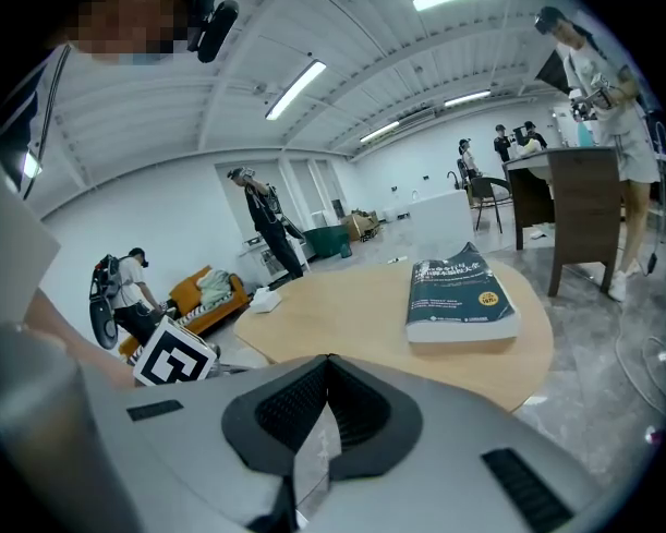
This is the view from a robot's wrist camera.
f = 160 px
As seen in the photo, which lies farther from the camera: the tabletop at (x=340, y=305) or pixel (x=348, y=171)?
Pixel (x=348, y=171)
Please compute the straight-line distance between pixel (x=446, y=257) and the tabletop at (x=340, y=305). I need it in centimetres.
About 149.6 centimetres
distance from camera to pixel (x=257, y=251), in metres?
About 2.317 metres
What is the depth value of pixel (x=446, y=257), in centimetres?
About 146.8 centimetres
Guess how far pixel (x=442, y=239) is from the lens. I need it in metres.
About 1.883 metres
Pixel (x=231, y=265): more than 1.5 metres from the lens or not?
Yes
